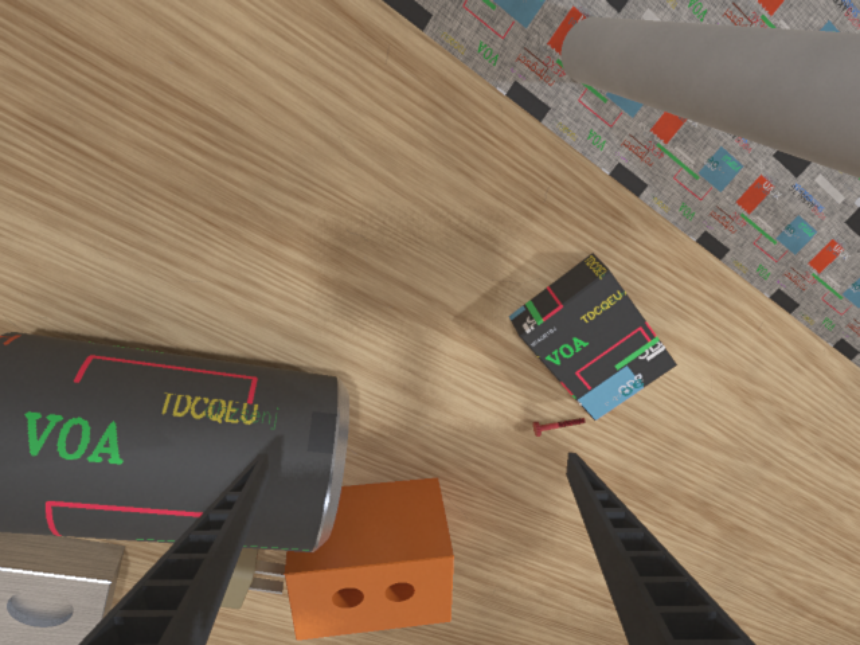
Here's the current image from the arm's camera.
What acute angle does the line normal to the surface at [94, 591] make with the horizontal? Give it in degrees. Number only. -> 90
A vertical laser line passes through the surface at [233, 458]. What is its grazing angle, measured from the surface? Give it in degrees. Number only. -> 53
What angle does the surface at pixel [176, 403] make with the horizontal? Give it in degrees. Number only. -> 66
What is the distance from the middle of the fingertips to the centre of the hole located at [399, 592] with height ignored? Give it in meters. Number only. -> 0.10
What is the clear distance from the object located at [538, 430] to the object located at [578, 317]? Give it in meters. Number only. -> 0.01
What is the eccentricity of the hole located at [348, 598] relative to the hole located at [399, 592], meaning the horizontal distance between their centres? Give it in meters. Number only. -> 0.02
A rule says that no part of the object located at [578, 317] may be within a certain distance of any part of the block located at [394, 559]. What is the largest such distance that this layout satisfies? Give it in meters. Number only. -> 0.08
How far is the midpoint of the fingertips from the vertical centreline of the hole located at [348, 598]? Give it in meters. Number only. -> 0.11
